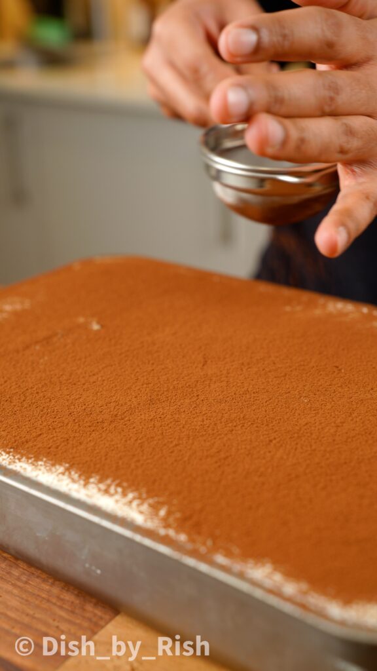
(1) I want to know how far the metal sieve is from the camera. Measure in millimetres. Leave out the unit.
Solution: 560
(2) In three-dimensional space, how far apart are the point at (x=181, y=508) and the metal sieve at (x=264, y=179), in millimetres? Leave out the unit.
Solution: 213
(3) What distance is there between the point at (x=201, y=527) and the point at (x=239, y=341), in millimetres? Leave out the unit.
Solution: 146
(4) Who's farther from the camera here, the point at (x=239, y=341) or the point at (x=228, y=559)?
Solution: point at (x=239, y=341)
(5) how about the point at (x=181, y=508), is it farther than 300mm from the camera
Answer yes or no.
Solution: yes
